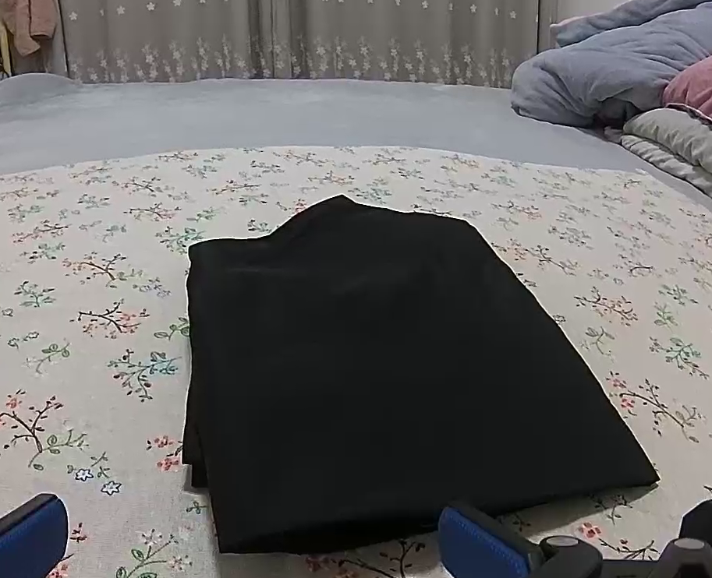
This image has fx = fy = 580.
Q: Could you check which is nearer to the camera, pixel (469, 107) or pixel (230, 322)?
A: Pixel (230, 322) is nearer.
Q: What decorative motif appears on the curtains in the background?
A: The curtains are decorated with small, pale flower-like shapes.
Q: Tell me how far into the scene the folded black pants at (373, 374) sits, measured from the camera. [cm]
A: Close to 30.2 centimetres.
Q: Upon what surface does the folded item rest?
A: A floral-patterned cloth
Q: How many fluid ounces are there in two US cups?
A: 16 fluid ounces
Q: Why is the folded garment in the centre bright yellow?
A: The folded garment is not yellow; it is black.
